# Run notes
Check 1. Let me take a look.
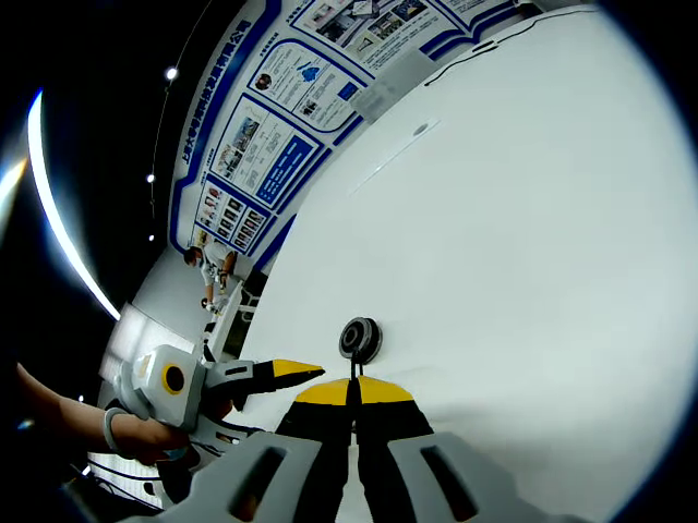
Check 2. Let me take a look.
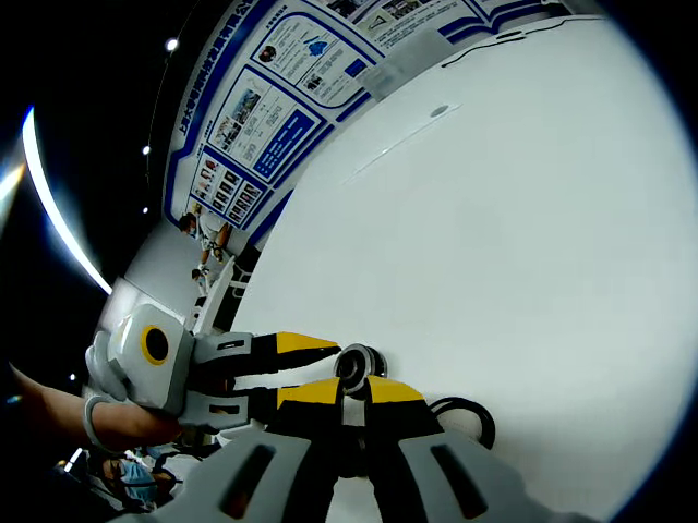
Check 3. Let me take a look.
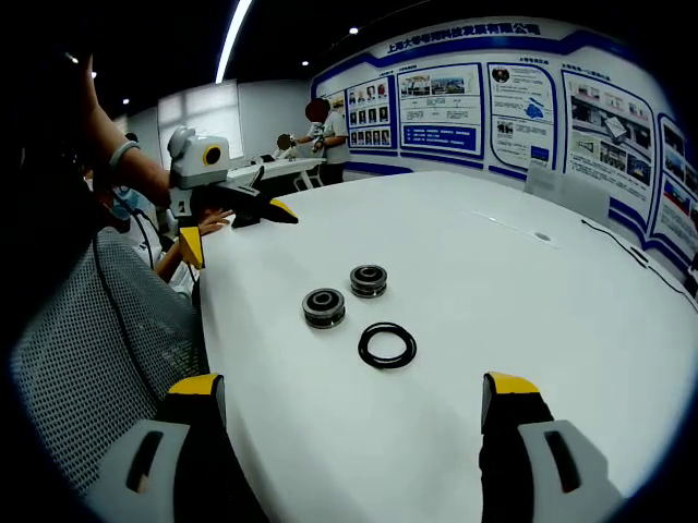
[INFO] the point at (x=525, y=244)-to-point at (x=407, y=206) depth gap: 18.6 centimetres
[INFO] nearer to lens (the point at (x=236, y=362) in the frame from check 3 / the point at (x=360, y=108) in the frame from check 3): the point at (x=236, y=362) in the frame from check 3
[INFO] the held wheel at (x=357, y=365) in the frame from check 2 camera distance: 15.5 centimetres
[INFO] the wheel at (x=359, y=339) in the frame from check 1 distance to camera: 19.6 centimetres
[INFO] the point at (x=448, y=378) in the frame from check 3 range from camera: 15.6 centimetres
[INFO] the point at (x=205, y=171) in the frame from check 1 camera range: 231.8 centimetres
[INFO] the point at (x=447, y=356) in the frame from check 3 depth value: 17.5 centimetres
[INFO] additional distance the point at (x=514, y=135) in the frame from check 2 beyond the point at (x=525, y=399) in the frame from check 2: 8.8 centimetres
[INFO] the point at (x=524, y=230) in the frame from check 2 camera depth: 12.7 centimetres
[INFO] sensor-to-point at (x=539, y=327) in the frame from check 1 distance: 9.7 centimetres
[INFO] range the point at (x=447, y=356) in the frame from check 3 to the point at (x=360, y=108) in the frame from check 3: 365.2 centimetres
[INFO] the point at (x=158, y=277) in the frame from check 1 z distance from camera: 330.8 centimetres
